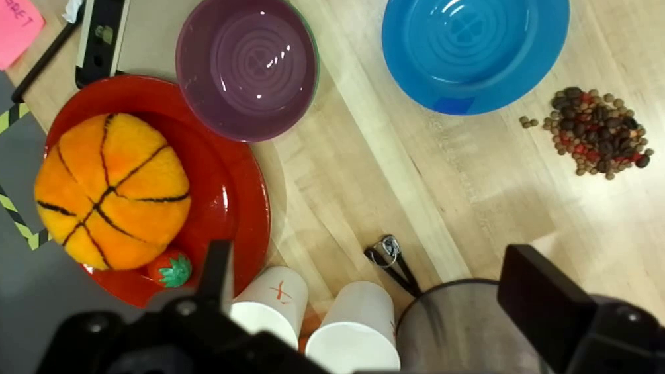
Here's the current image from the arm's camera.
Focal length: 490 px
With respect to the purple bowl at column 247, row 63, does the orange pumpkin appear down or up in the frame?
down
Is the orange pumpkin narrow enough to fit in the gripper, which opens to 3 inches?
no
Compared to the orange pumpkin, does the blue bowl at column 467, row 31 lie to the left or the right in this wrist-camera image?
right
